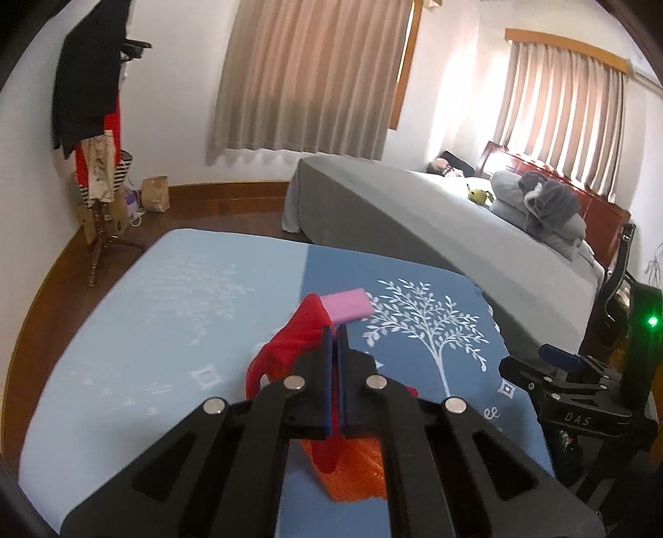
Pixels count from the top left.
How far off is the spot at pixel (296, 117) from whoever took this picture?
1728 millimeters.
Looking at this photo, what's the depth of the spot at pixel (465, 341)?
Approximately 312 millimeters.
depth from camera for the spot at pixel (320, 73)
Approximately 1576 millimeters.
